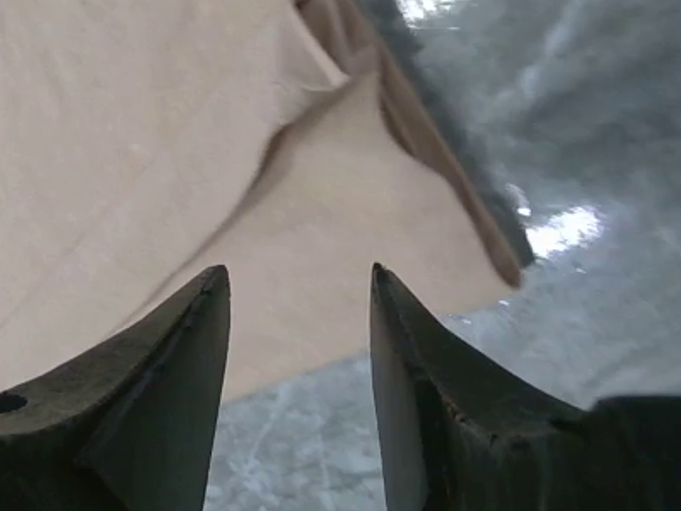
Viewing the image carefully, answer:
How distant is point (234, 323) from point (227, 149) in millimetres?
69

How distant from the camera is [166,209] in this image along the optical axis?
0.792 ft

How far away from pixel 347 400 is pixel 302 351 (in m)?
0.023

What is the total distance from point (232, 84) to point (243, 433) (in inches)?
5.62

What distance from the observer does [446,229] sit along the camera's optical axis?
0.194m

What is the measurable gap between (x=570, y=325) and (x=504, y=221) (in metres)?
0.035

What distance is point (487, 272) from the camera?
0.194 metres

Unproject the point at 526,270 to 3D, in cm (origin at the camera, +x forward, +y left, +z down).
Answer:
(18.9, -5.2, 0.4)

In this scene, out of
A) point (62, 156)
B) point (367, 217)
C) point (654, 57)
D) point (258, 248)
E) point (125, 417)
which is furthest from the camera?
point (62, 156)

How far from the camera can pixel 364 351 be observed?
8.90 inches

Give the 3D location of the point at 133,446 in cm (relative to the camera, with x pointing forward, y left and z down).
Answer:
(7.9, 2.4, 2.2)

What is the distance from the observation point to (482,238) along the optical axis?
0.190 metres

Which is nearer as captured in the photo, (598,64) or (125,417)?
(125,417)

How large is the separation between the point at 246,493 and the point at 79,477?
0.243m

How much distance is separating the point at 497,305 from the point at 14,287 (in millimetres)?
226

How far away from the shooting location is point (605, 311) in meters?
0.184

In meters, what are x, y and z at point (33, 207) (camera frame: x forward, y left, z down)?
(0.277, 0.129, -0.020)

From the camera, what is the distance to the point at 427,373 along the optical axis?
90 millimetres

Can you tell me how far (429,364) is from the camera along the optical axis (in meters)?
0.093

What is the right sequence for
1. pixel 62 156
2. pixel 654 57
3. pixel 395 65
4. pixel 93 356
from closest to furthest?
pixel 93 356
pixel 654 57
pixel 395 65
pixel 62 156

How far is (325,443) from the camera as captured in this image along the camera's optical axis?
256mm

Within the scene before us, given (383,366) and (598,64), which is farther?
(598,64)

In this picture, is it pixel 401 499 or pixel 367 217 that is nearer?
pixel 401 499
